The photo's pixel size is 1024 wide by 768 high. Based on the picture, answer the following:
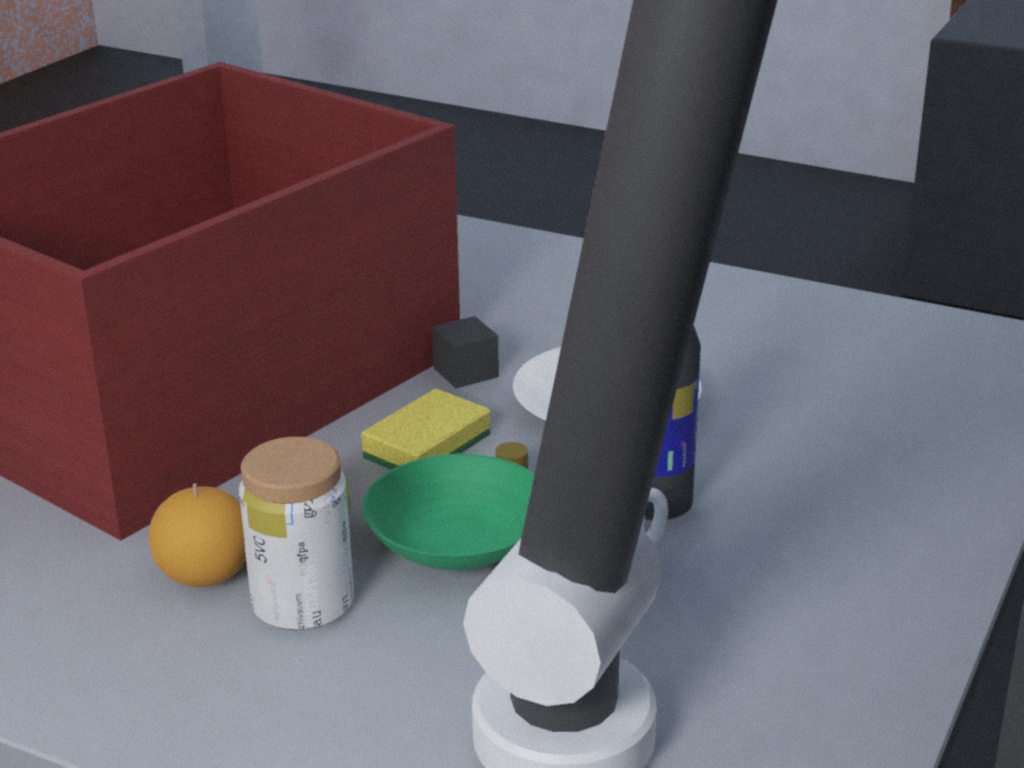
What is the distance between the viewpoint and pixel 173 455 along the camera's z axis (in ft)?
4.132

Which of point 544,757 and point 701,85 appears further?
point 544,757

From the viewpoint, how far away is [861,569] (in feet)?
3.934

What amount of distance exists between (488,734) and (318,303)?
46.7cm

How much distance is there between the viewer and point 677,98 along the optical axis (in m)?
0.771

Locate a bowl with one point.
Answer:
(450, 509)

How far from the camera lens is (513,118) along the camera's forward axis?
3.931m

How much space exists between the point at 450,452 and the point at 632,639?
27.5 centimetres

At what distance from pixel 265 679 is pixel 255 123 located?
65.2 centimetres

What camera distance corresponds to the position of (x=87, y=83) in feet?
13.788

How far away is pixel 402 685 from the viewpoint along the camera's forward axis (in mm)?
1088

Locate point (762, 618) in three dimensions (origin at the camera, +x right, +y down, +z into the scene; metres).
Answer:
(0.177, 0.166, 1.148)

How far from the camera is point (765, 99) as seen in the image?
11.881 ft

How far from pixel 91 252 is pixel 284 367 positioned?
29.2 cm

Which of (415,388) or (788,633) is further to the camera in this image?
(415,388)

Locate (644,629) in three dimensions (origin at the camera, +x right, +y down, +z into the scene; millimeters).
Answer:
(93, 172, 1139)

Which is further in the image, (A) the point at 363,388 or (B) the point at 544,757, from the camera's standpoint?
(A) the point at 363,388

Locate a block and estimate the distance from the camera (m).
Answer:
(465, 352), 1.436 m

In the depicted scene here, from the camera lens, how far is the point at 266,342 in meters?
1.304
